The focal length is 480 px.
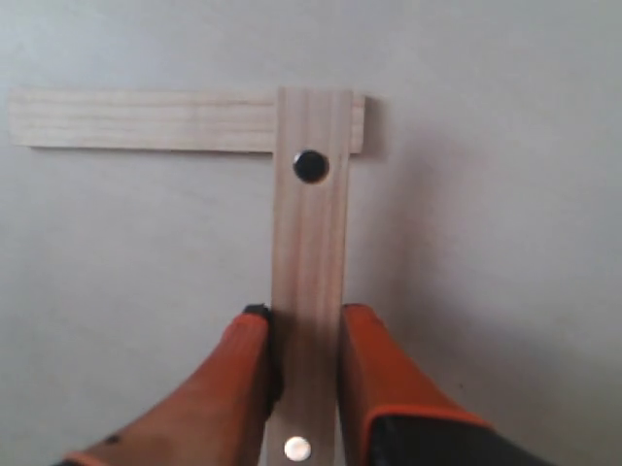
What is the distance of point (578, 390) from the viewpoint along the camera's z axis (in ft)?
0.448

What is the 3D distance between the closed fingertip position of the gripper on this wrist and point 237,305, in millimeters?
34

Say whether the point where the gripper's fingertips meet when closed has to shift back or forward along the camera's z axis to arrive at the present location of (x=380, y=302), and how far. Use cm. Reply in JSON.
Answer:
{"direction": "forward", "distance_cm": 2.1}

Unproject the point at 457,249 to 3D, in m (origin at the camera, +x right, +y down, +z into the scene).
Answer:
(0.042, 0.010, 0.137)

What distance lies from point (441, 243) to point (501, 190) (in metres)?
0.022

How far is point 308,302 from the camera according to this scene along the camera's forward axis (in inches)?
4.10

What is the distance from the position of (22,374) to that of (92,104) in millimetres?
92

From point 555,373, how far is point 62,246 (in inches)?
6.00

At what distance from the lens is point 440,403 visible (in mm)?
69

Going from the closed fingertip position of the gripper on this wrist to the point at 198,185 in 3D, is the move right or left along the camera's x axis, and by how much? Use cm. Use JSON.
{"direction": "left", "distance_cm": 3.3}

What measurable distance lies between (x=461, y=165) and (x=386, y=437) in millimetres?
91

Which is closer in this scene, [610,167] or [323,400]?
[323,400]

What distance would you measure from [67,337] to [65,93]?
0.077 metres

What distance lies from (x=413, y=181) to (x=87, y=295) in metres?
0.107

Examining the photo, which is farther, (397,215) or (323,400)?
(397,215)

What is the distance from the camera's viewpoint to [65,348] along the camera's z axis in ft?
0.512

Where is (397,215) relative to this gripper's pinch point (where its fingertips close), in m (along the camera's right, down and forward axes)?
(0.026, -0.031, 0.018)

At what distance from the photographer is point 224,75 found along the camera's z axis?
0.459ft

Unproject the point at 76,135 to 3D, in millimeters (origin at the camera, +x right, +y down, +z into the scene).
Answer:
(-68, -23, 141)

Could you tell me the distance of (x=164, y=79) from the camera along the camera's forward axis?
14.1cm

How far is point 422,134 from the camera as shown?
5.35 inches

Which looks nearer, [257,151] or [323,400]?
[323,400]

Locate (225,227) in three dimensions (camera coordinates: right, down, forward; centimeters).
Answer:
(-2.5, 0.4, 14.4)

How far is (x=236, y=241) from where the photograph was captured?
14.4cm

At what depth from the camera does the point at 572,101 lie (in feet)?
0.427
